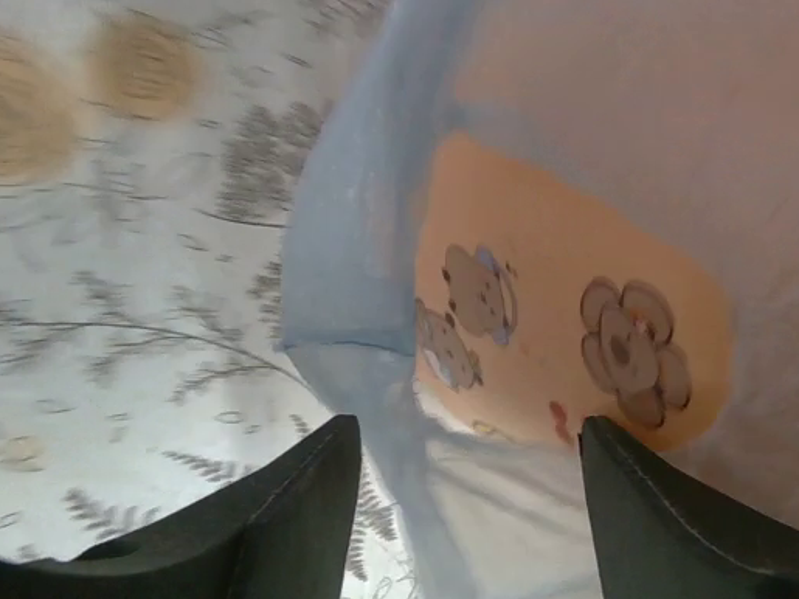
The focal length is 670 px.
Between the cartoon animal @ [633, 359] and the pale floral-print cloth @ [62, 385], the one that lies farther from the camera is the pale floral-print cloth.
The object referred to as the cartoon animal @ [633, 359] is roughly 0.03 m long.
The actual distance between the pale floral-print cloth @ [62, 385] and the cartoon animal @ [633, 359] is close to 0.16 m.
